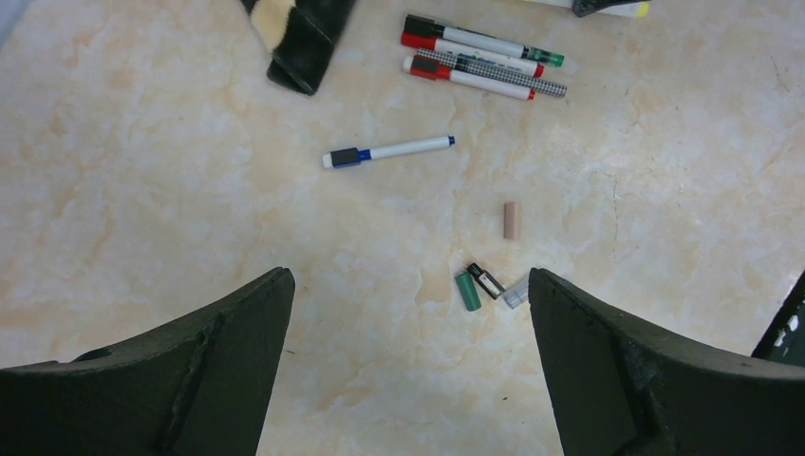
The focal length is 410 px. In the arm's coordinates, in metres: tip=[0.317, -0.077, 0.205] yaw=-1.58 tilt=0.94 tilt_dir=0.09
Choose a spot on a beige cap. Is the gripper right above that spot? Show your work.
Beige cap: pixel (513, 208)
Where the gripper would land: (439, 265)
Gap right in the picture ≈ 0.060 m
Gap up in the picture ≈ 0.047 m
Picture right, in the arm's axes = (cos(yaw), sin(yaw)) = (cos(-1.58), sin(-1.58)) = (-0.009, -1.000)
Picture up, in the arm's axes = (-sin(yaw), cos(yaw)) = (1.000, -0.009)
Move = gap right * picture right + gap up * picture up = 0.060 * (-0.009, -1.000) + 0.047 * (1.000, -0.009) = (0.046, -0.060) m
Goal = tip + move = (0.317, -0.077) + (0.046, -0.060) = (0.363, -0.137) m
Length of the move = sqrt(0.046^2 + (-0.060)^2) = 0.076 m
Lined up (within 0.02 m)? 0.076 >= 0.02, so no
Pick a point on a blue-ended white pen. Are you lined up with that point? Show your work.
Blue-ended white pen: pixel (345, 157)
Where the gripper would land: (439, 265)
Gap right in the picture ≈ -0.078 m
Gap up in the picture ≈ 0.089 m
Picture right, in the arm's axes = (cos(yaw), sin(yaw)) = (cos(-1.58), sin(-1.58)) = (-0.009, -1.000)
Picture up, in the arm's axes = (-sin(yaw), cos(yaw)) = (1.000, -0.009)
Move = gap right * picture right + gap up * picture up = -0.078 * (-0.009, -1.000) + 0.089 * (1.000, -0.009) = (0.090, 0.077) m
Goal = tip + move = (0.317, -0.077) + (0.090, 0.077) = (0.407, 0.000) m
Length of the move = sqrt(0.090^2 + 0.077^2) = 0.118 m
Lined up (within 0.02 m)? 0.118 >= 0.02, so no
